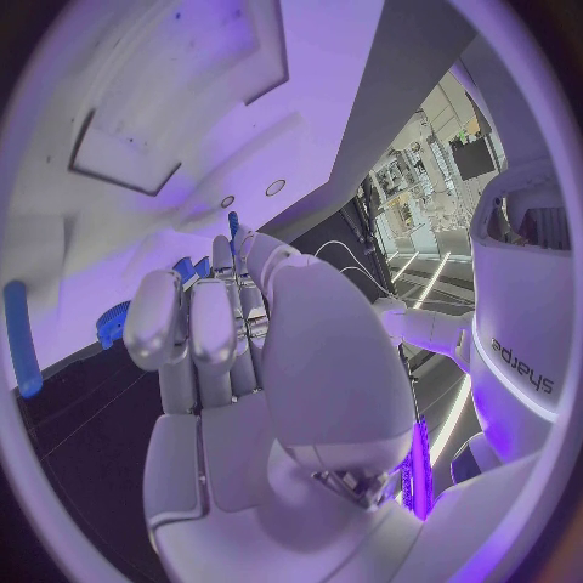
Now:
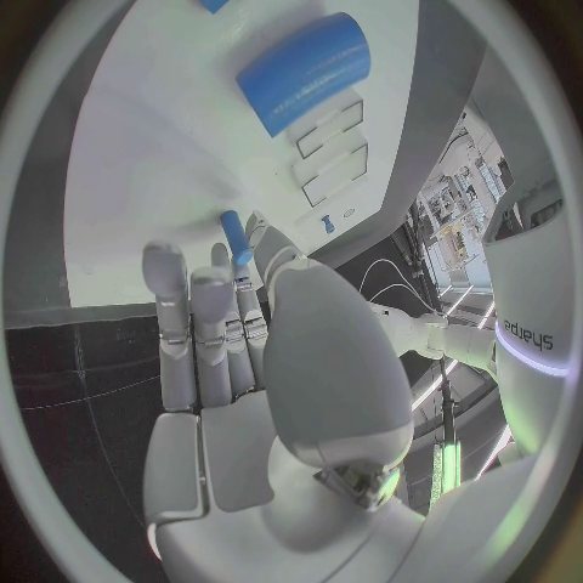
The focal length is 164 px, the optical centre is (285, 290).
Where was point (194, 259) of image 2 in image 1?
[42, 325]
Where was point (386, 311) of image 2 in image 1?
hidden
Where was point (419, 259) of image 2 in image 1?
[371, 235]
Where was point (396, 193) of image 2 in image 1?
[352, 159]
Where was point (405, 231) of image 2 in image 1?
[355, 205]
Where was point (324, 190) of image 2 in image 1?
[171, 146]
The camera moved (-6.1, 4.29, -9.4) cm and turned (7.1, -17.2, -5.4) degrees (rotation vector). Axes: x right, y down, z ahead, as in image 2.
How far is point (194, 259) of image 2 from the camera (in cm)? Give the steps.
Match in image 1: (42, 325)
Lens distortion: too large to triangulate
Estimated depth ≈ 18.2 cm
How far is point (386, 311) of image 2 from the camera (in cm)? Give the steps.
Match in image 1: hidden, so can't triangulate
Estimated depth ≈ 36.8 cm
